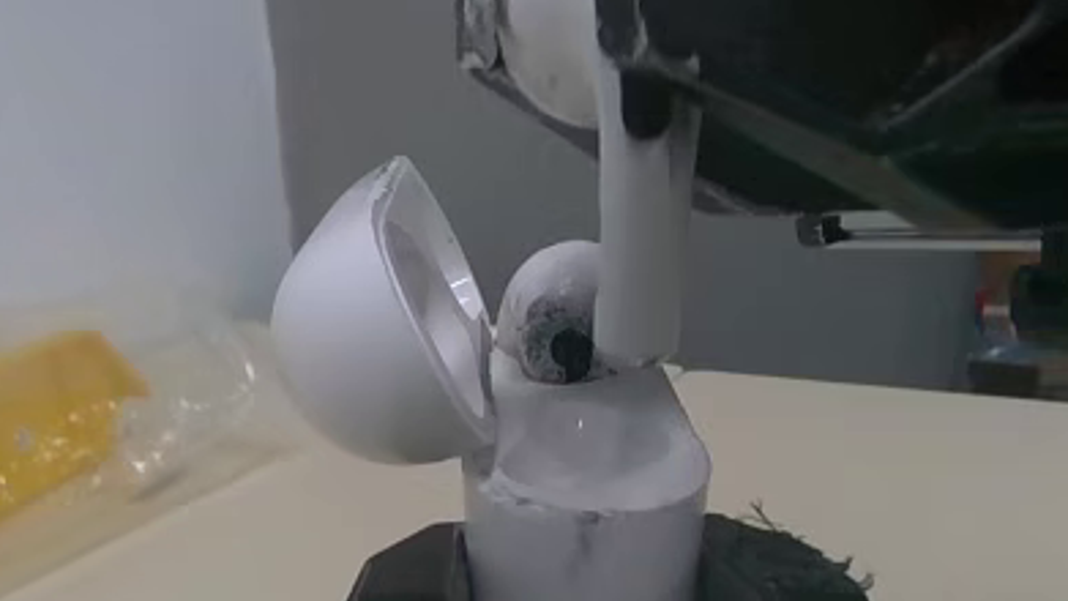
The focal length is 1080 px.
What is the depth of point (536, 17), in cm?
8.1
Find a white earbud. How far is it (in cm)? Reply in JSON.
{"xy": [564, 12], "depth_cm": 7.6}
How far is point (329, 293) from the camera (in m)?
0.079
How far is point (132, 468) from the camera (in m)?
0.526
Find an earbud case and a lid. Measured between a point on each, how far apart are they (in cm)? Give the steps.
Earbud case: pixel (580, 558), depth: about 8.2 cm
Lid: pixel (383, 312), depth: about 7.8 cm
Difference across the image: about 2.3 cm
Depth difference = 8.2 - 7.8 = 0.4 cm
Straight-line distance = sqrt(difference across the image^2 + depth difference^2) = sqrt(2.3^2 + 0.4^2) = 2.3 cm
